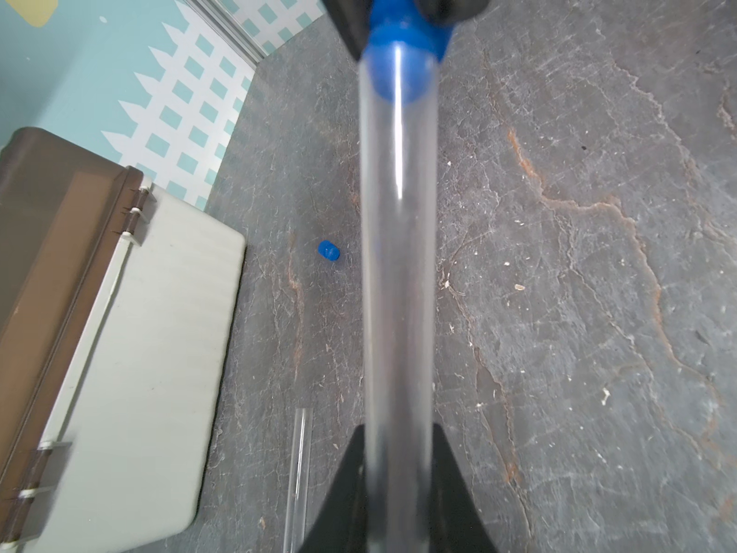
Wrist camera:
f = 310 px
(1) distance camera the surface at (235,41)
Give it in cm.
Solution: approximately 71.1 centimetres
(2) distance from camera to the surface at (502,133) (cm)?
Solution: approximately 25.4 centimetres
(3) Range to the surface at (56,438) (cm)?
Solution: approximately 24.9 centimetres
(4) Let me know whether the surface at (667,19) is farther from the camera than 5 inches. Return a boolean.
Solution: true
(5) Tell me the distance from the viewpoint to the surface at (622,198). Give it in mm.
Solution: approximately 182 millimetres
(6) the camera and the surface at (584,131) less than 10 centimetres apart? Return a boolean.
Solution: false
